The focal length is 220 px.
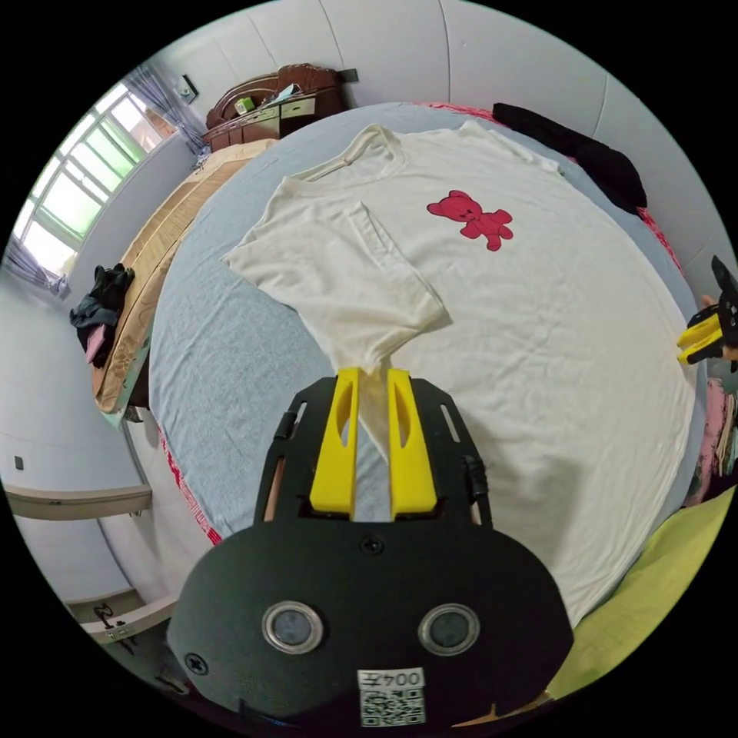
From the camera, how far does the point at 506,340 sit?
0.637 ft

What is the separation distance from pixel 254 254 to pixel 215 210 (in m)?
0.291

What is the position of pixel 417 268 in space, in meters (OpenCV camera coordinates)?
(0.049, -0.121, 0.222)

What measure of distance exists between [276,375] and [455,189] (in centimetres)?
36.7

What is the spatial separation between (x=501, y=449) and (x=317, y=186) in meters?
0.471

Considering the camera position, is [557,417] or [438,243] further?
[438,243]

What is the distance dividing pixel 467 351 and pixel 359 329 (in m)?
0.109

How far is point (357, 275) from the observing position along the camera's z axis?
8.69 inches

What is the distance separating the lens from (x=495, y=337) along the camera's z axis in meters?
0.196

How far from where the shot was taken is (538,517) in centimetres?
15.9

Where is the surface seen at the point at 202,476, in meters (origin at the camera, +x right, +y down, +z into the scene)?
(-0.231, 0.135, 0.217)

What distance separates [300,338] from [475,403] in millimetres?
193

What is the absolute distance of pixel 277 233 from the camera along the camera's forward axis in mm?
271

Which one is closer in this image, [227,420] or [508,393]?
[508,393]

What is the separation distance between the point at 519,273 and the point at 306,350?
26.4cm

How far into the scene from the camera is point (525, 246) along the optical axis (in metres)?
0.210

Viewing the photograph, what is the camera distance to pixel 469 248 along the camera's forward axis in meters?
0.219

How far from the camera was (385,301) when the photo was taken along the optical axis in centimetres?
21.3

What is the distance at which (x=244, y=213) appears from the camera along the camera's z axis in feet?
0.995

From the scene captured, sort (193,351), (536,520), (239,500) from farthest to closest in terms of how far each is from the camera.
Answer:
1. (193,351)
2. (239,500)
3. (536,520)

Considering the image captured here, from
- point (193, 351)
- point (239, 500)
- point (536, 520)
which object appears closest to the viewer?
point (536, 520)

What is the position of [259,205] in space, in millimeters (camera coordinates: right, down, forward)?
(-219, -326, 300)
